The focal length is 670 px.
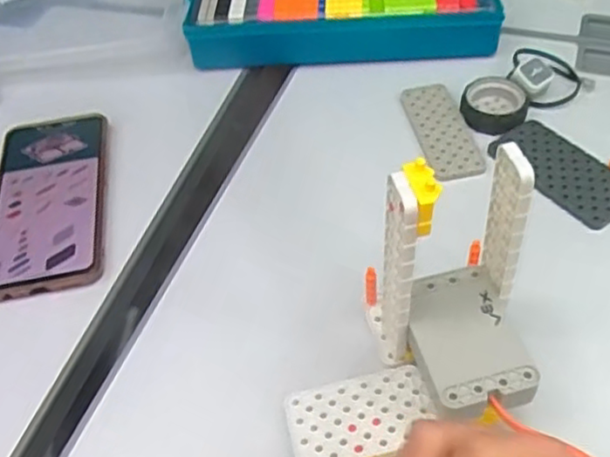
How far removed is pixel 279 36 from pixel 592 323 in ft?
1.08

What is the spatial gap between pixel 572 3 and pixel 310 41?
24.6 centimetres

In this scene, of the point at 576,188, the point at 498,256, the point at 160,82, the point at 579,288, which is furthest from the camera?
the point at 160,82

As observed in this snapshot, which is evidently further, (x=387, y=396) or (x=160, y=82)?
(x=160, y=82)

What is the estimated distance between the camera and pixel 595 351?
1.197 ft

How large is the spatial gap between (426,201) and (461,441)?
0.10 m

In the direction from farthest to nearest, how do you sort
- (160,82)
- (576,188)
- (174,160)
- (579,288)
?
1. (160,82)
2. (174,160)
3. (576,188)
4. (579,288)

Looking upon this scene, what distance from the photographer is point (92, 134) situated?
51.0 centimetres

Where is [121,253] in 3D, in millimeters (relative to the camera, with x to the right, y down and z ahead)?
(-118, 16, 439)

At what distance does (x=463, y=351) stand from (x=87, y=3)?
0.52 metres

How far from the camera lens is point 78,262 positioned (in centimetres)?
42.7

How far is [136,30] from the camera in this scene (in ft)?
2.03

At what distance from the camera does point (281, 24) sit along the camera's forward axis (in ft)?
1.78

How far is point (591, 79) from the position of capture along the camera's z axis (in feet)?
1.68

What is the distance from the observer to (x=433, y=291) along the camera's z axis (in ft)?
1.16

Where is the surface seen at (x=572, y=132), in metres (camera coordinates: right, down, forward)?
(0.194, -0.070, 0.478)

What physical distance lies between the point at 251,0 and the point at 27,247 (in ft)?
0.89

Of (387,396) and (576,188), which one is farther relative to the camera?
(576,188)

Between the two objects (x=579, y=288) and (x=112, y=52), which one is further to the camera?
(x=112, y=52)

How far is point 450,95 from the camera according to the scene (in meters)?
0.52

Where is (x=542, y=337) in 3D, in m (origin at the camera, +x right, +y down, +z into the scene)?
(0.133, 0.061, 0.371)

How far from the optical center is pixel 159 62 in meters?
0.59
